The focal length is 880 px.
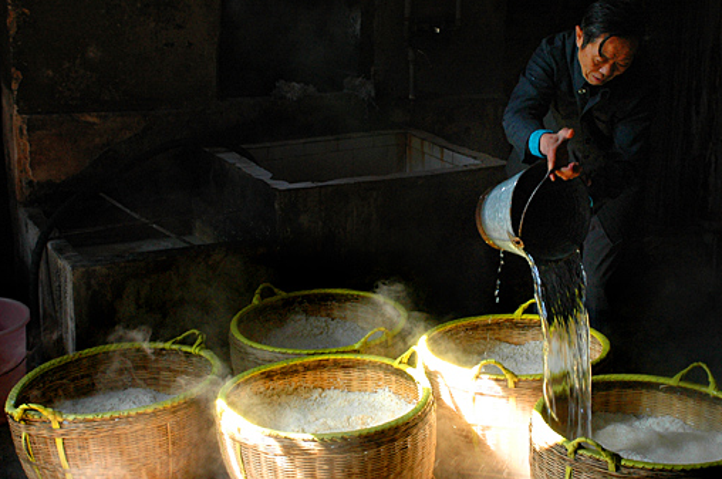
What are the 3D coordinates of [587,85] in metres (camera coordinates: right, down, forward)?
(1.15, -0.78, 4.41)

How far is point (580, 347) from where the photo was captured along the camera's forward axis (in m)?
3.92

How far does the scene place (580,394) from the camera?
3802 millimetres

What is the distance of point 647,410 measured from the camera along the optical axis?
3935 mm

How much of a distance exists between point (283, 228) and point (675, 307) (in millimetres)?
3248

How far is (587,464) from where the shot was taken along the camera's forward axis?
323 centimetres

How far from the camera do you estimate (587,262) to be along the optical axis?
485cm

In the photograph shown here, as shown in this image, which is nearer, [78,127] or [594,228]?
[594,228]

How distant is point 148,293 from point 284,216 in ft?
2.82

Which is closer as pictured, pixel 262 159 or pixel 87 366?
pixel 87 366

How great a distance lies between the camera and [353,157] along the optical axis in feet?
21.0

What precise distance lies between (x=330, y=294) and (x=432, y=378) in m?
1.14

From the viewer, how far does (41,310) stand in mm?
5457

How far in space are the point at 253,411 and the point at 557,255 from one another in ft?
5.04

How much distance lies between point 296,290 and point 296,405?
129cm

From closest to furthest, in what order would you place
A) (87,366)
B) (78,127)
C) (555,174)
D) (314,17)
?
(555,174)
(87,366)
(78,127)
(314,17)

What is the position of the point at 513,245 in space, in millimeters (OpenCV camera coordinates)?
(670, 25, 3819)

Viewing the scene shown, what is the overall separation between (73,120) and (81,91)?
0.19 meters

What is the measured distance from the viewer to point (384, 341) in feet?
14.7

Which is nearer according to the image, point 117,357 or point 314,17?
point 117,357

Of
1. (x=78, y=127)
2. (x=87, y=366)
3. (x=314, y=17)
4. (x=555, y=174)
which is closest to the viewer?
(x=555, y=174)

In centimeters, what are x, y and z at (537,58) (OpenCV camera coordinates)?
(93, -95, 459)

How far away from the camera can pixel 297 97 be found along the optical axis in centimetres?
633
